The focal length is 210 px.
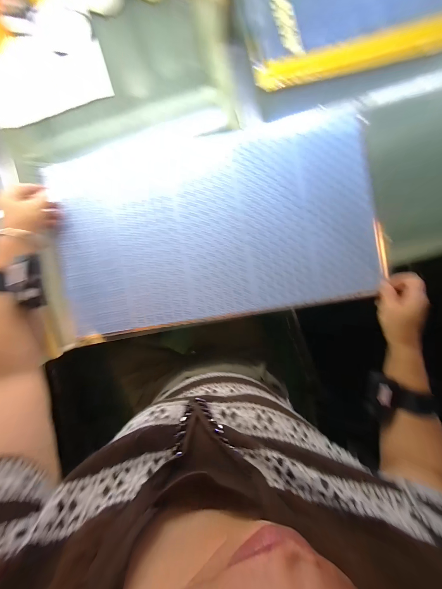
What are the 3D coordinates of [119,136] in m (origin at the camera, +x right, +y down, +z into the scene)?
(-0.211, -0.328, 0.441)

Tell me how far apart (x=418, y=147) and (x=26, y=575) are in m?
0.881

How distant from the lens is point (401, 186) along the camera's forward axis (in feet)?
1.797

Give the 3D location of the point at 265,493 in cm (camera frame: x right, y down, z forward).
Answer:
(3.7, 16.5, 17.6)

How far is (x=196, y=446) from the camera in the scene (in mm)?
214

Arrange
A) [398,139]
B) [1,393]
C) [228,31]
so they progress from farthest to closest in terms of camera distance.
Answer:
[398,139]
[228,31]
[1,393]

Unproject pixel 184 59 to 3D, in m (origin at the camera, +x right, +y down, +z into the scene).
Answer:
(-0.093, -0.602, 0.545)

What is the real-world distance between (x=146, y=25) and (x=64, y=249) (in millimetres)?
528

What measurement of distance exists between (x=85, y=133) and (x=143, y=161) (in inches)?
4.40

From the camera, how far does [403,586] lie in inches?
5.09

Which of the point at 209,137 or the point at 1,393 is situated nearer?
the point at 1,393

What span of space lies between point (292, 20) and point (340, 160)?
29.1cm

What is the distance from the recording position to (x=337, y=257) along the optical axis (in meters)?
0.410

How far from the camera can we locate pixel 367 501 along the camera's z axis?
0.182m

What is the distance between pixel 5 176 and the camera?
42.7 cm

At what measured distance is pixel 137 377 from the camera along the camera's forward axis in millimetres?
615

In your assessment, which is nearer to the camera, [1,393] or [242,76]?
[1,393]

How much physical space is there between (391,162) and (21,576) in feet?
2.942

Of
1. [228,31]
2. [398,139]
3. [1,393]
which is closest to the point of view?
[1,393]

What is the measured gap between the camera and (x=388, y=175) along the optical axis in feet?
1.890

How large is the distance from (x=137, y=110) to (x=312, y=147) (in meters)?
0.355

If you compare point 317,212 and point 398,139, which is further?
point 398,139

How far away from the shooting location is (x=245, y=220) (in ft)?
1.358
